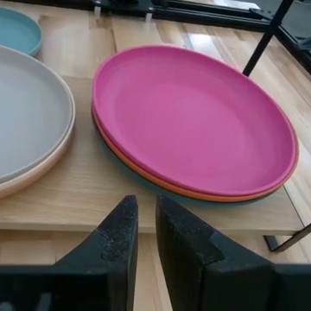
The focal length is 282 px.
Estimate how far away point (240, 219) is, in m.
0.245
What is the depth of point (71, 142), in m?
0.268
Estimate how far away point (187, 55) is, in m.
0.326
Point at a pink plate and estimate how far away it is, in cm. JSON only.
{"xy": [193, 117], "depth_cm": 29.3}
